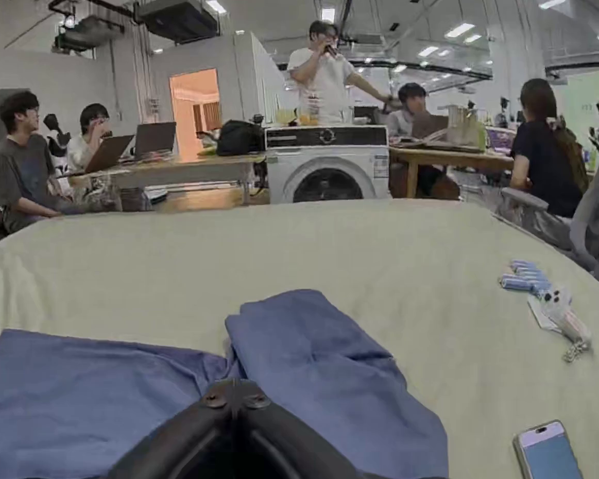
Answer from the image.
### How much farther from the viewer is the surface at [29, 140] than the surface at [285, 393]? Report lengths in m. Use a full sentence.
The distance from the camera to the surface at [29, 140] exceeds that to the surface at [285, 393] by 0.93 meters.

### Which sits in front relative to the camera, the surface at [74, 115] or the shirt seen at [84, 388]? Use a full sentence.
Weighing the surface at [74, 115] against the shirt seen at [84, 388] for camera distance, the nearer is the shirt seen at [84, 388].

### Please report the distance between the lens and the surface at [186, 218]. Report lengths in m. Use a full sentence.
From where the picture was taken, the surface at [186, 218] is about 0.97 meters away.

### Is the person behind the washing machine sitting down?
No, that person is standing up.

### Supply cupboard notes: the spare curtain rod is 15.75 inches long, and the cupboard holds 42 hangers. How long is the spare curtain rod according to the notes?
15.75 inches

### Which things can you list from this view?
Blue fabric, phone, washing machine, laptops, desks, people, black bag

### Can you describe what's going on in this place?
A table with a pale cover fills the foreground, with blue fabric lying on it near a dark gripper. Behind it, several people sit at desks with laptops while one person in white stands behind a white front-loading washing machine. The room looks like a bright, busy workspace with ceiling lights and exposed fixtures.

